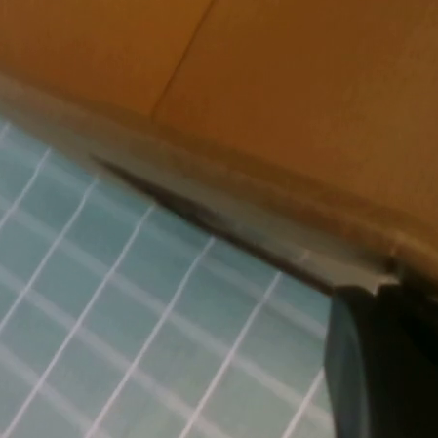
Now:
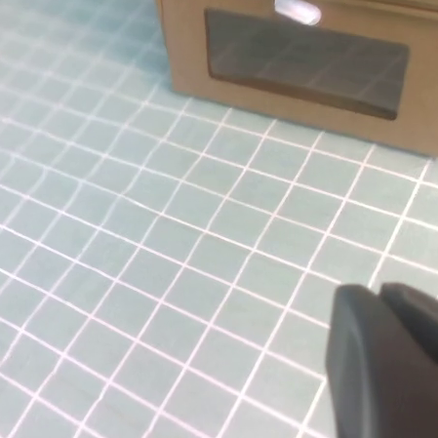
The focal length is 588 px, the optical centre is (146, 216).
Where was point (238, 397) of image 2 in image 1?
out of view
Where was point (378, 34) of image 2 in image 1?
out of view
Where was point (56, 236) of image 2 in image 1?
[105, 316]
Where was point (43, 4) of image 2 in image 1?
out of view
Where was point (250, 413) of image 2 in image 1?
out of view
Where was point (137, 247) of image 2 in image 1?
[229, 353]
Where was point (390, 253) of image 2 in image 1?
out of view
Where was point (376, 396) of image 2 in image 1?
on the gripper
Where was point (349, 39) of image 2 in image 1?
out of view
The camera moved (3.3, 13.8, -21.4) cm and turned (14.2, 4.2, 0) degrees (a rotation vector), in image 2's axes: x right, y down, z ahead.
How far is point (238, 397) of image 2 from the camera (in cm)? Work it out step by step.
Match in image 1: out of view, so can't triangulate
Depth ≈ 43.8 cm
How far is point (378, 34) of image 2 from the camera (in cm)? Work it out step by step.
Match in image 1: out of view, so can't triangulate
Depth ≈ 45.6 cm
